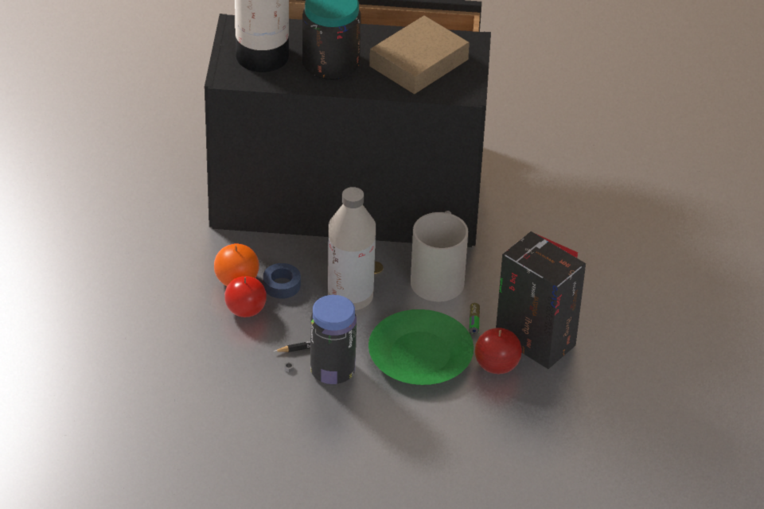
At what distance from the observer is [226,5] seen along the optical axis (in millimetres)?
3784

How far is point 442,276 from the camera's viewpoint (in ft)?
10.659

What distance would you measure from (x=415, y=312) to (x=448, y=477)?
0.302 metres

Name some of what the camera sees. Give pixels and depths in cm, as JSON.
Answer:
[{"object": "battery", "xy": [474, 318], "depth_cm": 324.0}, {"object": "box", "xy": [540, 297], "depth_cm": 311.6}]

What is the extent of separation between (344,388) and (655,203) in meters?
0.617

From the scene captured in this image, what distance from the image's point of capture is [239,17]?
3180mm

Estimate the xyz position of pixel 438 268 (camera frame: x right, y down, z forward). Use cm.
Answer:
(8.1, 2.0, 323.8)

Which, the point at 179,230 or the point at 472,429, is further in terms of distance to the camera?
the point at 179,230

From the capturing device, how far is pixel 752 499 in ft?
9.923

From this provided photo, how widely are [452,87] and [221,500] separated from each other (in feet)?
2.235

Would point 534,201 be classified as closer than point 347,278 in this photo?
No

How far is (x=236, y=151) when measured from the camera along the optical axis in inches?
128.94

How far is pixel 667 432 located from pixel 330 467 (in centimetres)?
46.8

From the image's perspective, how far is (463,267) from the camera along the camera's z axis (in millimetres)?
3267

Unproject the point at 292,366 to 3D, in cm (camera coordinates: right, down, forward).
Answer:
(-12.6, 15.7, 317.1)

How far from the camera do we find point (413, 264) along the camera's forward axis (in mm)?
3268

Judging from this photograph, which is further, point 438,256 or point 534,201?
point 534,201

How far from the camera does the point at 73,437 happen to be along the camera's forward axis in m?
3.071
